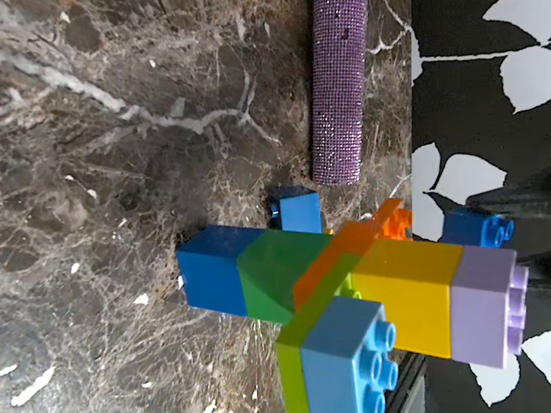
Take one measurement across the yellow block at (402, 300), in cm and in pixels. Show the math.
True span ≈ 4.2 cm
Edges: (397, 347), (409, 241)
Apparent span = √((409 - 397)² + (347 - 241)²) = 107 px
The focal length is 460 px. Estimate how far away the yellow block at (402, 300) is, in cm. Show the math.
Depth = focal length · true span / apparent span = 460 · 4.2 / 107 = 18.1 cm
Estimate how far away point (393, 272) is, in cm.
18.7
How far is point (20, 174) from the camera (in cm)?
16.7
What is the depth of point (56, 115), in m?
0.18
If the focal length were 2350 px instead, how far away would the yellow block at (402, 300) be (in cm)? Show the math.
Depth = focal length · true span / apparent span = 2350 · 4.2 / 107 = 92.2 cm
